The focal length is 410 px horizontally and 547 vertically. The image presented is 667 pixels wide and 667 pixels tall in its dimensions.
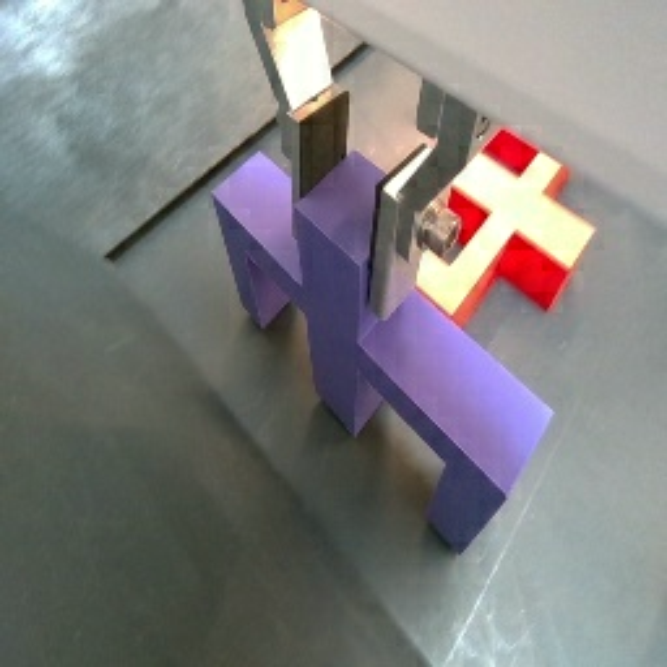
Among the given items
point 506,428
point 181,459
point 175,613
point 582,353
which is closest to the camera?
point 175,613

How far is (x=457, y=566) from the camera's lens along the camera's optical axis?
186 millimetres

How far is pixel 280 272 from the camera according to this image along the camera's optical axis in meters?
0.19

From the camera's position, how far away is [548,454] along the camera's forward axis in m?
0.21

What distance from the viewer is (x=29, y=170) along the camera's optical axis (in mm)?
246

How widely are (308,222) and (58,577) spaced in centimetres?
10.9

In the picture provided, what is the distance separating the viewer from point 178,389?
0.663 feet

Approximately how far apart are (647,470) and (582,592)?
0.06m

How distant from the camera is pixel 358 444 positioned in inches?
8.39

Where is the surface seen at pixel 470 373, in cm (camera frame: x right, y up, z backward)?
(5.5, -1.1, -15.5)

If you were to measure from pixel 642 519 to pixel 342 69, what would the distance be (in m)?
0.33

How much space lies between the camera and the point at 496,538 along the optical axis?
0.624 ft

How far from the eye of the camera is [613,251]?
0.856 feet

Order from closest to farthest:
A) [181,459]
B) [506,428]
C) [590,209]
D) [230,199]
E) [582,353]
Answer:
1. [506,428]
2. [181,459]
3. [230,199]
4. [582,353]
5. [590,209]

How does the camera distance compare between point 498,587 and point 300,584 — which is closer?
point 300,584

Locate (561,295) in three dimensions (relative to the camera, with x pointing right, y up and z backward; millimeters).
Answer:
(144, 19, -248)

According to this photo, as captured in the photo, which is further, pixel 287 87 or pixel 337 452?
pixel 337 452

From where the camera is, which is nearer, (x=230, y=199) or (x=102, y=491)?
(x=102, y=491)

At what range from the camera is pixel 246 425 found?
22.0 cm

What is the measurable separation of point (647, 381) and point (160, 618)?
0.25m

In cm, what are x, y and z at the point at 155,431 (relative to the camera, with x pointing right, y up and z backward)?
(-7.2, -3.0, -17.1)

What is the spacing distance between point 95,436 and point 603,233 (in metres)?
0.30

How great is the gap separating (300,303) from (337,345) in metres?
0.02
